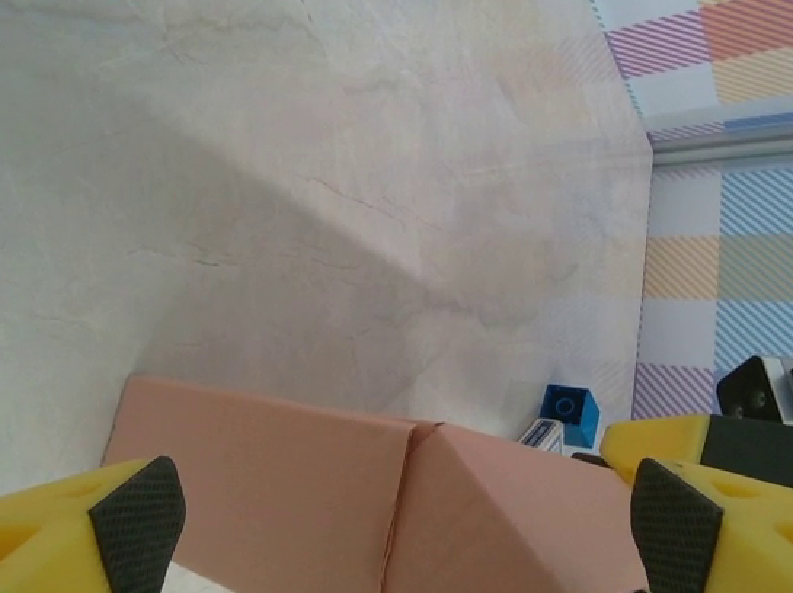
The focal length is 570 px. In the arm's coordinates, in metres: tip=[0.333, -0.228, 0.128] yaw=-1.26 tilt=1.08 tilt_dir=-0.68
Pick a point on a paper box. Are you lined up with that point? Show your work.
Paper box: at (380, 506)
Going straight down, the gripper lands at: (59, 420)
Offset right in the image ~ 0.016 m
Offset up in the image ~ -0.010 m
Image right, in the arm's axes = (cos(yaw), sin(yaw)) = (cos(-1.26), sin(-1.26)) = (0.306, -0.952)
Image up, in the arm's axes = (-sin(yaw), cos(yaw)) = (0.952, 0.306)
Move = offset right * image right + offset up * image up = 0.016 * (0.306, -0.952) + (-0.010) * (0.952, 0.306) = (-0.005, -0.018) m
Target = tip + move = (0.333, -0.228) + (-0.005, -0.018) = (0.328, -0.246) m
Distance to move = sqrt((-0.005)**2 + (-0.018)**2) = 0.019 m
Lined up (within 0.02 m)? 0.019 < 0.02, so yes
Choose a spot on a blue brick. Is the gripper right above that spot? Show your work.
Blue brick: at (569, 412)
Going straight down, the gripper lands at: (59, 420)
Offset right in the image ~ 0.344 m
Offset up in the image ~ -0.051 m
Image right, in the arm's axes = (cos(yaw), sin(yaw)) = (cos(-1.26), sin(-1.26)) = (0.306, -0.952)
Image up, in the arm's axes = (-sin(yaw), cos(yaw)) = (0.952, 0.306)
Move = offset right * image right + offset up * image up = 0.344 * (0.306, -0.952) + (-0.051) * (0.952, 0.306) = (0.057, -0.343) m
Target = tip + move = (0.333, -0.228) + (0.057, -0.343) = (0.390, -0.571) m
Distance to move = sqrt(0.057**2 + (-0.343)**2) = 0.348 m
Lined up (within 0.02 m)? 0.348 >= 0.02, so no
